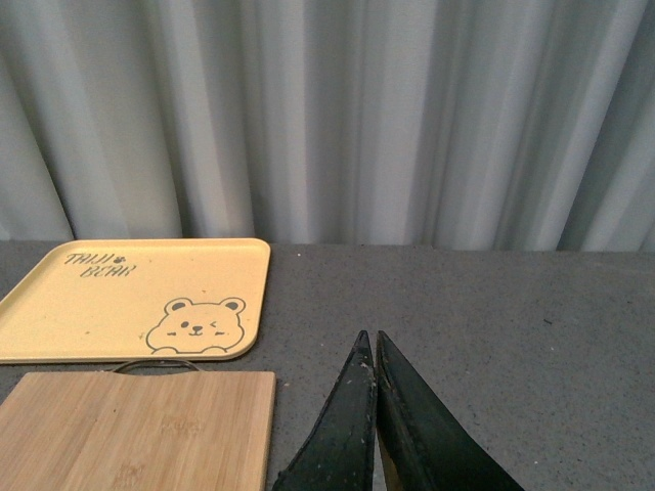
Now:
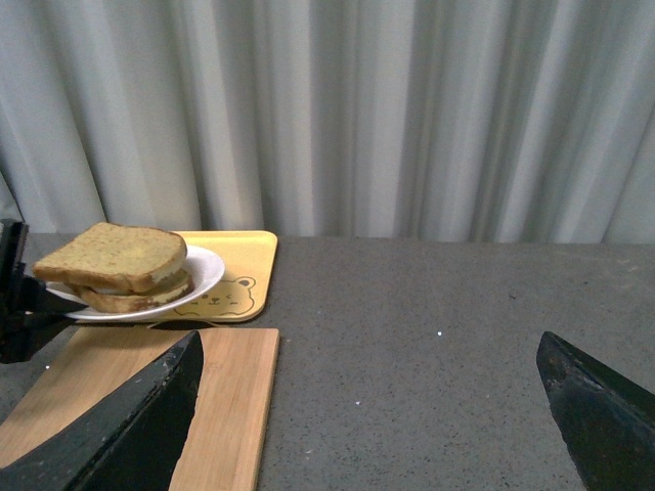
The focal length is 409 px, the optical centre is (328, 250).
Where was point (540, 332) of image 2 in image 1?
[588, 371]
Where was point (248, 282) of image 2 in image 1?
[236, 305]
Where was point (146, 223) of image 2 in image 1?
[118, 230]
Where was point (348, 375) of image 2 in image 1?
hidden
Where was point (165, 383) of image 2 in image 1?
on the gripper
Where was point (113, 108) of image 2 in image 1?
[69, 96]
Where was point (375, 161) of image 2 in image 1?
[384, 158]
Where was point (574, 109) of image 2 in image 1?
[619, 98]
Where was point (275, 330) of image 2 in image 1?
[271, 374]
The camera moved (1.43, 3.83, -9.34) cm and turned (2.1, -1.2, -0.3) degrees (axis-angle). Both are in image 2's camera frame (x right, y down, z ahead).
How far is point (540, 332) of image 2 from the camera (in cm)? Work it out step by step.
Same point in image 1: (588, 371)
Lens distortion: small
Without the rotation = (588, 371) rotated by (-2.1, 1.2, 0.3) degrees = (603, 391)
Parallax in x = 603 - 540 = 63 px
Pixels from centre = 603 - 328 = 275 px
Depth = (focal length * move right - pixels from centre * move ahead) / parallax = (409 * 1.43 - 275 * (-9.34)) / 63 = (584.87 - (-2568.5)) / 63 = 3153.37 / 63 = 50.1 cm
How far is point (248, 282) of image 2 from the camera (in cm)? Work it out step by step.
Same point in image 1: (236, 305)
Lens distortion: small
Without the rotation = (236, 305) rotated by (-2.1, 1.2, 0.3) degrees = (244, 320)
Parallax in y = 320 - 282 = 38 px
Pixels from centre = 320 - 250 = 70 px
Depth = (focal length * move down - pixels from centre * move ahead) / parallax = (409 * 3.83 - 70 * (-9.34)) / 38 = (1566.47 - (-653.8)) / 38 = 2220.27 / 38 = 58.4 cm
